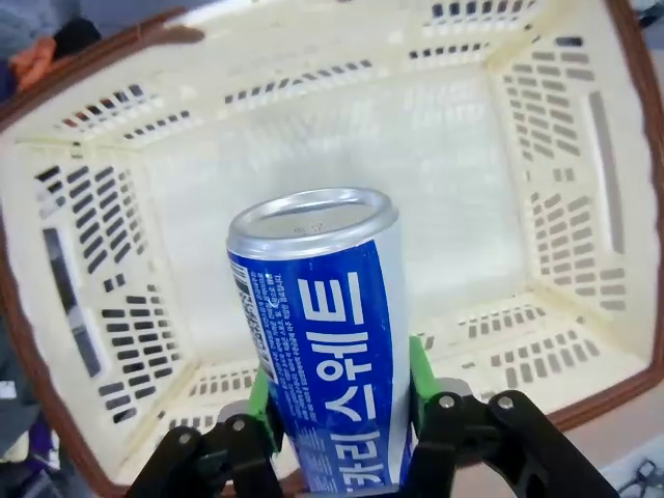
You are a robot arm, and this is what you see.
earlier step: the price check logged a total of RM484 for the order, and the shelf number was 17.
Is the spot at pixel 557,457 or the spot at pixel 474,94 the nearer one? the spot at pixel 557,457
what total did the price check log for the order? RM484
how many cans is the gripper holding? the gripper is holding one can.
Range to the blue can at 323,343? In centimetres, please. roughly 10.4 cm
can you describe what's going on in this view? a black gripper with green pads is holding a blue and white drink can with korean writing on it. below it is a cream plastic basket with slotted sides and a brown rim. some clutter is visible around the edges.
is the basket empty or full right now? empty, nothing inside it
